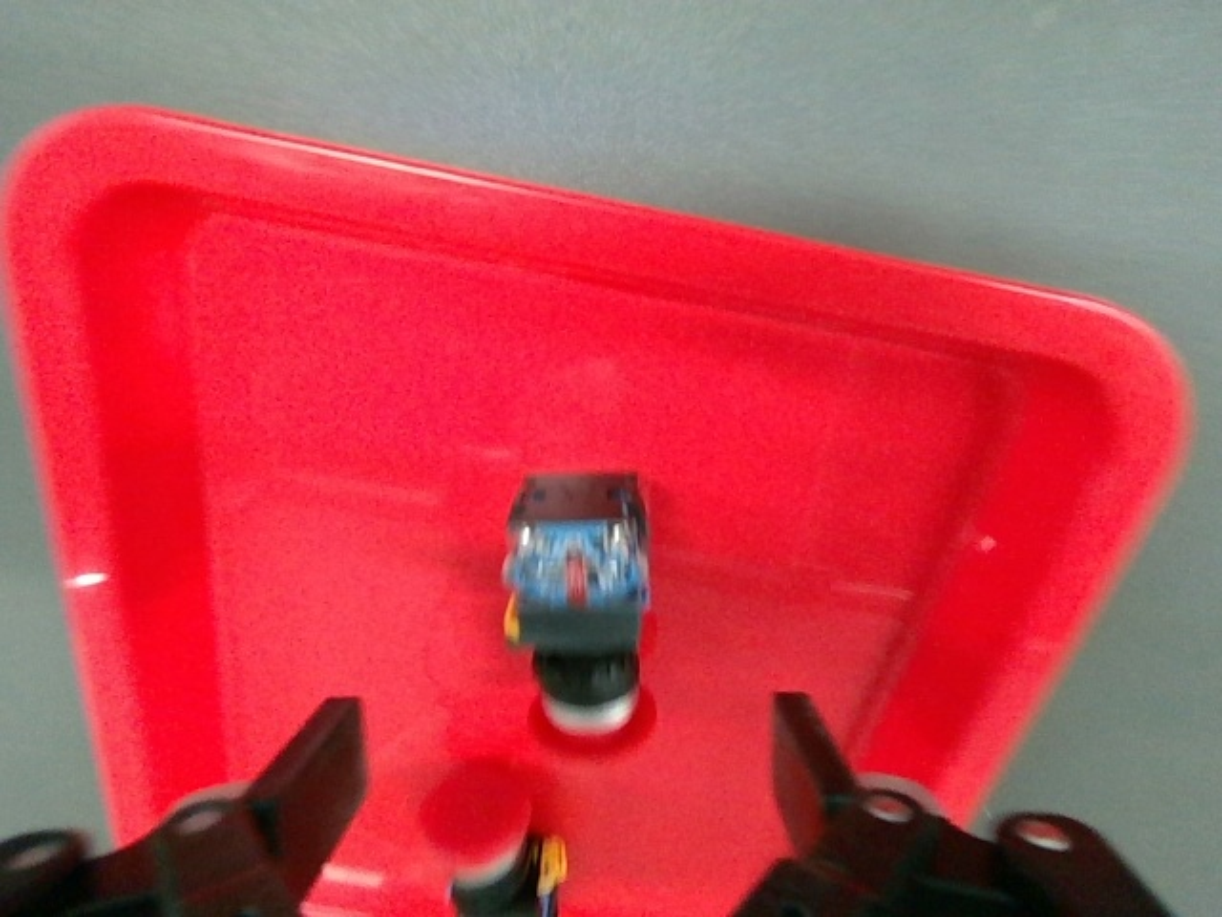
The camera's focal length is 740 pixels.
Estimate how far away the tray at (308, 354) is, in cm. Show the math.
Physical span ≈ 26.5 cm
Opposite edges: (42, 472), (1057, 675)
Apparent span = √((1057 - 42)² + (675 - 472)²) = 1035 px
Distance from the camera = focal length × physical span / apparent span = 740 × 26.5 / 1035 = 18.9 cm
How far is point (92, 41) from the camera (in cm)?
16.2
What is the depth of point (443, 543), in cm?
21.8
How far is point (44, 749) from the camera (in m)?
0.27
